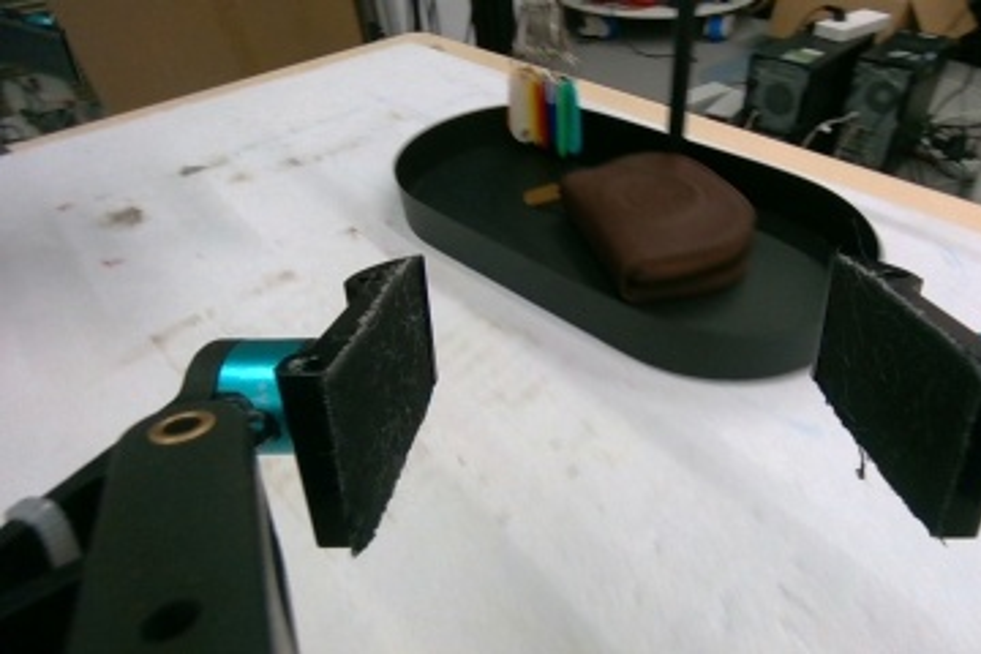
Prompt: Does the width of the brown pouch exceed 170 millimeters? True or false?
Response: False

